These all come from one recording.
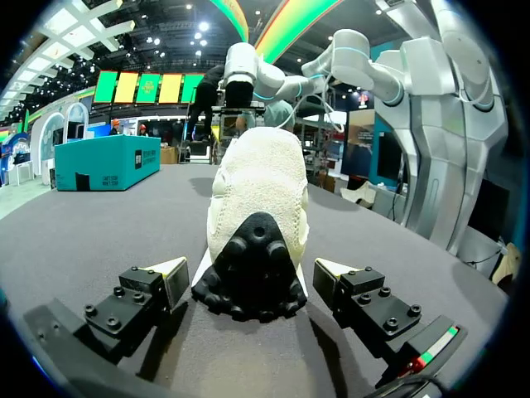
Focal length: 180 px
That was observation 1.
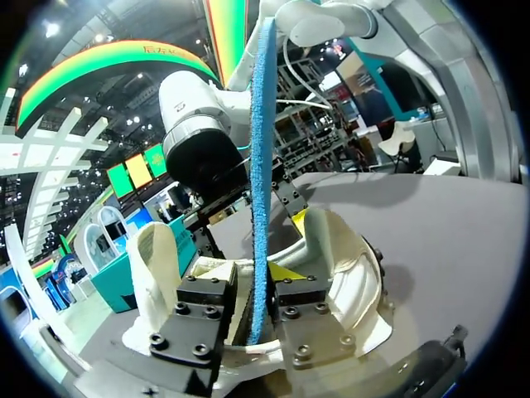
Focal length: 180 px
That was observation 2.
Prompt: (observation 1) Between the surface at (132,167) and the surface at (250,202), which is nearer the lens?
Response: surface at (250,202)

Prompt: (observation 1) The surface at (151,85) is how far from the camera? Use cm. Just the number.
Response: 378

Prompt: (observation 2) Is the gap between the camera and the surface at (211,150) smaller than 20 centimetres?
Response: yes

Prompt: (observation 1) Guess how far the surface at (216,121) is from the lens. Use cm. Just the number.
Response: 39

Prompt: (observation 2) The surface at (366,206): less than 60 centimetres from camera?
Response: yes

